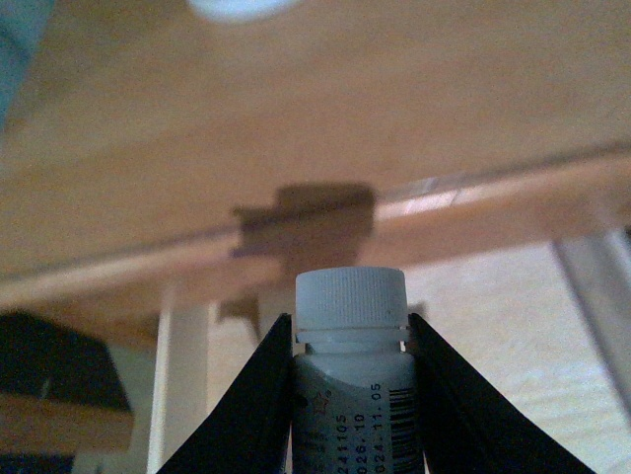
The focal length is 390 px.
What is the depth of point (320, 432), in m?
0.076
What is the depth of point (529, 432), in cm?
6.3
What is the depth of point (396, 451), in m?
0.075
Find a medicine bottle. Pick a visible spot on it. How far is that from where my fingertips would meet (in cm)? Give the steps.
Where the fingertips would meet: at (346, 330), depth ≈ 10.0 cm
Medicine bottle: at (353, 425), depth ≈ 7.4 cm
Forward = object depth − fingertip depth = 7.4 − 10.0 = -2.6 cm
Right of the fingertips ≈ -0.1 cm
Down from the fingertips ≈ 1.2 cm
Total distance = √(forward² + right² + down²) = √((-2.6)² + (-0.1)² + 1.2²) = 2.9 cm
